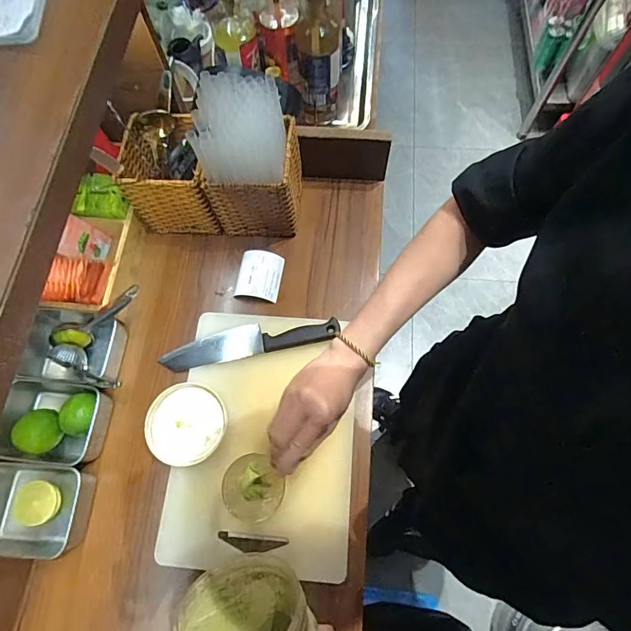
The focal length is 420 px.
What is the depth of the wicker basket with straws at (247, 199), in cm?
62.5
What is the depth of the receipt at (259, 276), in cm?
67.8
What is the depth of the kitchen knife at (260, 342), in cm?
63.2
